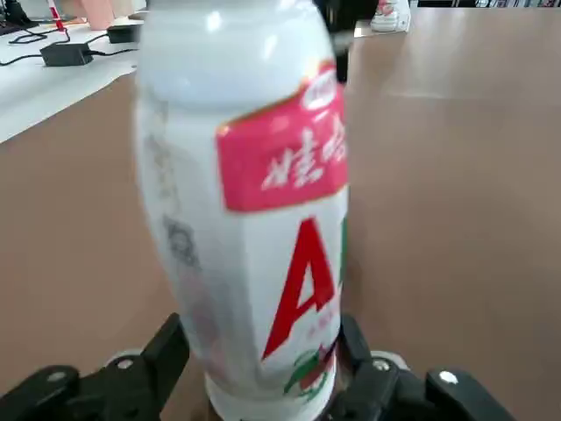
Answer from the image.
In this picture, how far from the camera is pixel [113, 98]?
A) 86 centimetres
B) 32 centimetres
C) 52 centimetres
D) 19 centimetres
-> C) 52 centimetres
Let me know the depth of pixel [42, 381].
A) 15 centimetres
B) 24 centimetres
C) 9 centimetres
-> C) 9 centimetres
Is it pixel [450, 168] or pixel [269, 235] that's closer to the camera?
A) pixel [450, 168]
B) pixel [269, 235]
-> B) pixel [269, 235]
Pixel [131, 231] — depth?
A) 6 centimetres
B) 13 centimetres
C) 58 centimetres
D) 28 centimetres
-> D) 28 centimetres
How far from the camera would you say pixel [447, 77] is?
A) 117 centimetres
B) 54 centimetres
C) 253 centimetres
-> B) 54 centimetres
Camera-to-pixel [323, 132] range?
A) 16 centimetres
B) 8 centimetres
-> B) 8 centimetres
